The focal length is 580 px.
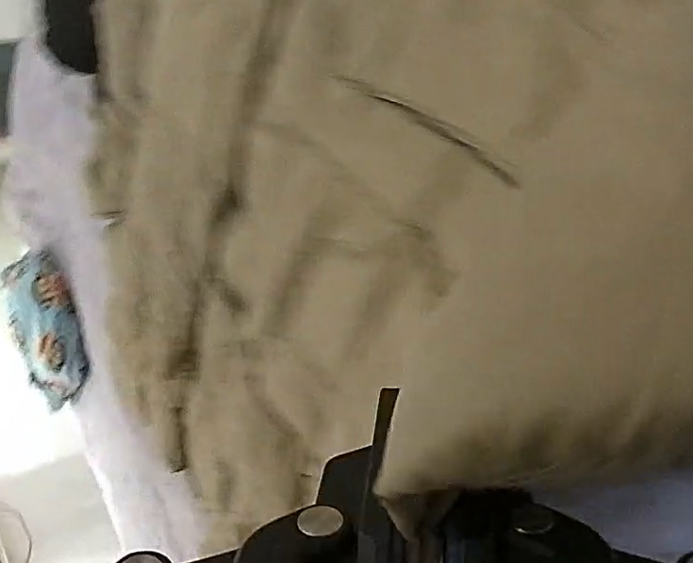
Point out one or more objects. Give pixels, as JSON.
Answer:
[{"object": "jacket", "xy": [528, 184]}]

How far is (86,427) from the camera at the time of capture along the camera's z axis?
3.495 feet

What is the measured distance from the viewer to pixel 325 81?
9.74 inches

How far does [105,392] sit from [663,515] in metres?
0.854

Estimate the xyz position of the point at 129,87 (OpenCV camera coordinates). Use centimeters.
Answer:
(-18.9, -16.1, 44.5)

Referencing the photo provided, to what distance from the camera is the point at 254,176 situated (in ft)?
0.989

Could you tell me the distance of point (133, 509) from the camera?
84.9cm

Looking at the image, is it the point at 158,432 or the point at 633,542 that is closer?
the point at 633,542

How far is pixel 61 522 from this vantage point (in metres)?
1.595

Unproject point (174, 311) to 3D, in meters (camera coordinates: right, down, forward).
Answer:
(-0.132, 0.024, 0.427)

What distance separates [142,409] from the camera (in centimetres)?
56.0

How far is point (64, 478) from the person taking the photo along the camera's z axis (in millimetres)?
1725

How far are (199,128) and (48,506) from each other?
1776 mm

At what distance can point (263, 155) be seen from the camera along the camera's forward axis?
29.2 cm

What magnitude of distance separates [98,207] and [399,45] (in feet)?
1.354

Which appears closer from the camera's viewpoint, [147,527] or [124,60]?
[124,60]

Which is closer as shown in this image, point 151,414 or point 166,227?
point 166,227

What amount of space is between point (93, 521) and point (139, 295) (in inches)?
61.01
